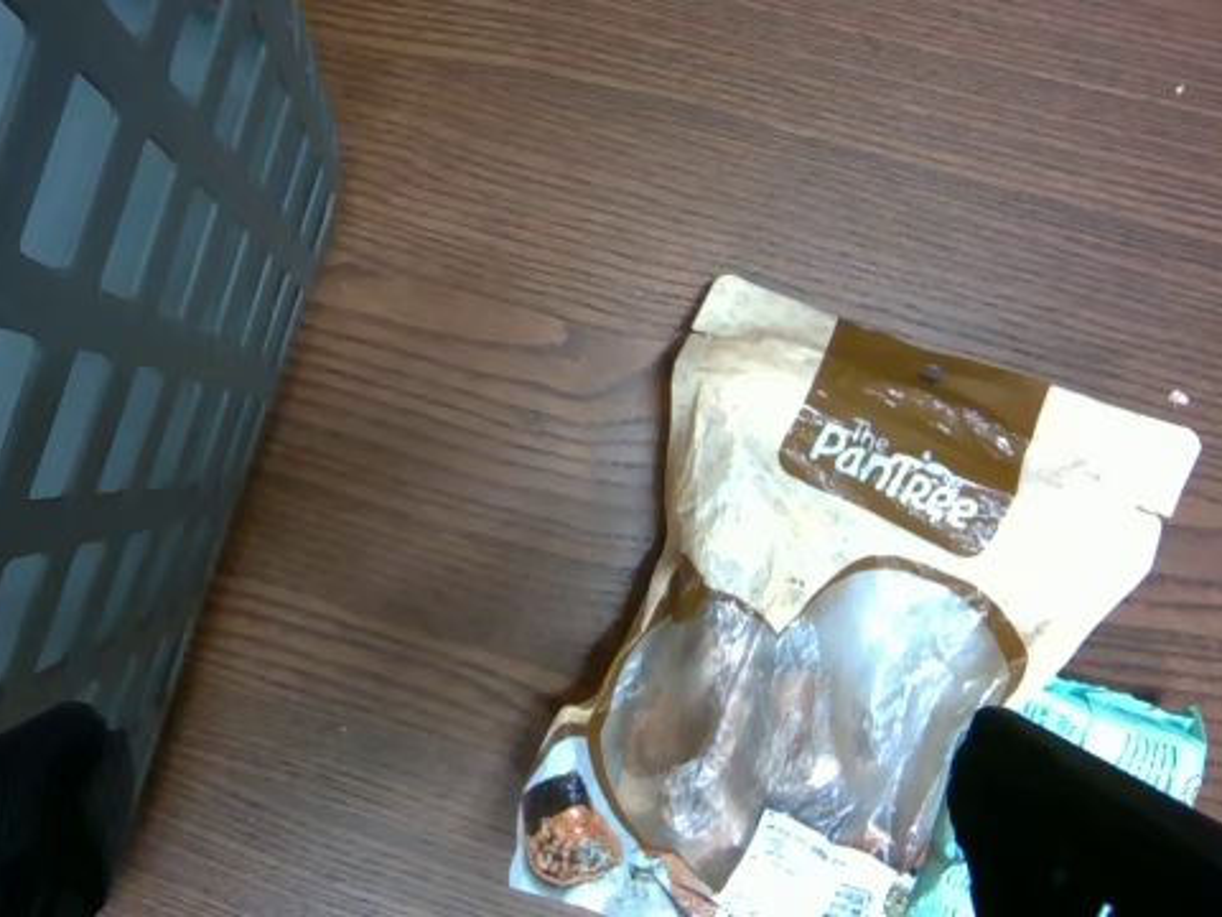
If this photo were placed immediately to the right of another photo, would the snack pouch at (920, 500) be closer to the join than to this photo's outer edge?
no
A card covers exactly one half of the image, right or left. Which half must it be if the snack pouch is showing?
left
